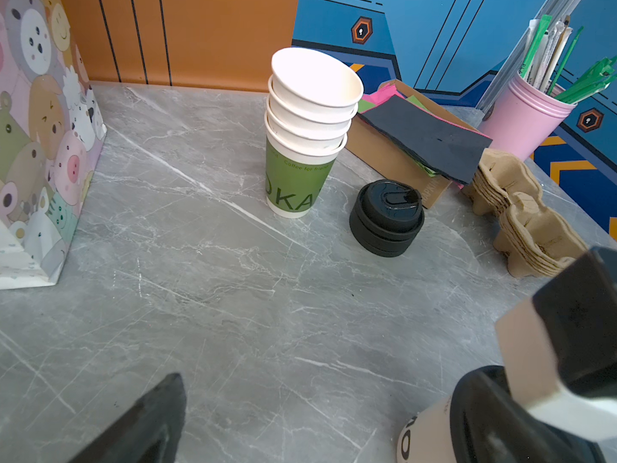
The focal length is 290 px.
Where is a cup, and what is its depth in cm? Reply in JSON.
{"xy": [525, 116], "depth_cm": 48.2}
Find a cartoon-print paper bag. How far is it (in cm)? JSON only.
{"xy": [16, 129], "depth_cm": 19.8}
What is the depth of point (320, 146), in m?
0.29
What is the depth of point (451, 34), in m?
0.62
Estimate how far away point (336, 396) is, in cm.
26.0
